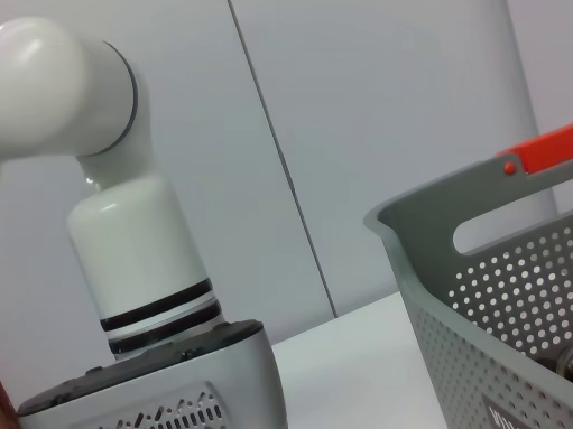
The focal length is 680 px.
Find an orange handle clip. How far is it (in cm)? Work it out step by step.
Pixel: (537, 152)
Edges: (539, 135), (551, 167)
Span in the image = sqrt((551 - 539)^2 + (167 - 135)^2) = 34 px
Real span: about 2.6 cm
Distance = focal length * real span / span in the image = 680 * 2.6 / 34 = 52.0 cm
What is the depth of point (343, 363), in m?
0.697
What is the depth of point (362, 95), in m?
0.760
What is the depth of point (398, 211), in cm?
49.5
